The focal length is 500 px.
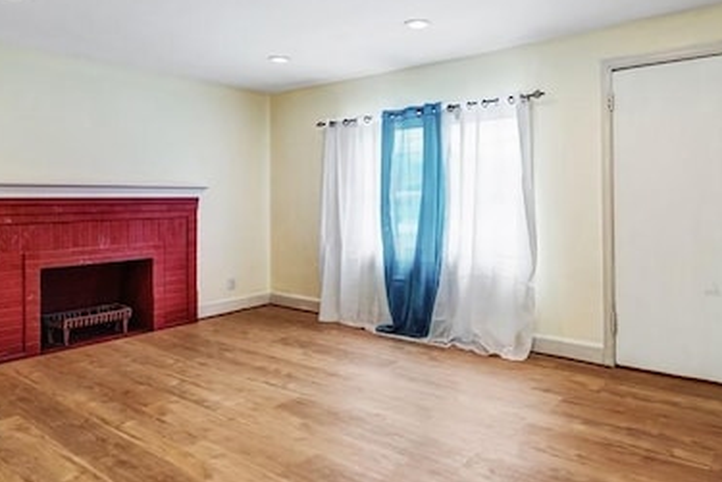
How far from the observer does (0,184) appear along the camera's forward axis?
3.76m

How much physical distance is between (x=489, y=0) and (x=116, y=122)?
334 cm

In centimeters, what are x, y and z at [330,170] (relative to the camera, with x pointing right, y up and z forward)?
(-28, 71, 490)

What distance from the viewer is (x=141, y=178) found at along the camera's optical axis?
15.3 feet

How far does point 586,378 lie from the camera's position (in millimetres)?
3185

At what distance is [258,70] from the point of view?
4487 mm

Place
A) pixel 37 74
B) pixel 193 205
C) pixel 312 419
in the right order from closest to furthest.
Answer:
1. pixel 312 419
2. pixel 37 74
3. pixel 193 205

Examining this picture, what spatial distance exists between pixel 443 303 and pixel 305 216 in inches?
75.1

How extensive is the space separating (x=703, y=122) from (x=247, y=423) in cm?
317

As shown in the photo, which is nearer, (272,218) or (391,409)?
(391,409)

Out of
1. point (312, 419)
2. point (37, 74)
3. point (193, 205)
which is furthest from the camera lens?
point (193, 205)

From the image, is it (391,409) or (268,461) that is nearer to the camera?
(268,461)

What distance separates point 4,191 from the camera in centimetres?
383

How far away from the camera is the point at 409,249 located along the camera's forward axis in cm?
435

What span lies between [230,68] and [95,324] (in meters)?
2.49

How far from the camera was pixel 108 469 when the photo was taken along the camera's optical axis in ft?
7.72

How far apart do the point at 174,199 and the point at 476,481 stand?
3.72 meters

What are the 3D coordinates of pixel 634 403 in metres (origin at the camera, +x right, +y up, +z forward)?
(1.55, -0.90, 2.78)

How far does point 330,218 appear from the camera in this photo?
16.2ft

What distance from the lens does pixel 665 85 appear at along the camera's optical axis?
2991 millimetres

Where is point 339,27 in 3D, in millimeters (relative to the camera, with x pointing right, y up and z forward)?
(-132, 1449, 3311)

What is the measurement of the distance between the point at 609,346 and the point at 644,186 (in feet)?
3.63

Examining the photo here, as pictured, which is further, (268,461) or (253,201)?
(253,201)
